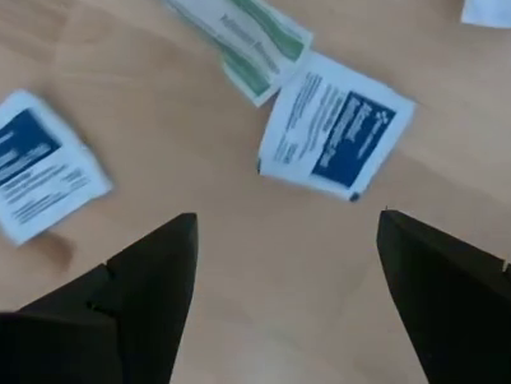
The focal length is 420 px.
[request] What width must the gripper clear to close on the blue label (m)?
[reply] That'd be about 0.018 metres.
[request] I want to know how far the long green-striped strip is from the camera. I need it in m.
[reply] About 0.136 metres from the camera.
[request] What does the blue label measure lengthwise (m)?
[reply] Roughly 0.034 metres.
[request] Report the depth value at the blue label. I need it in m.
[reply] Looks like 0.158 metres.
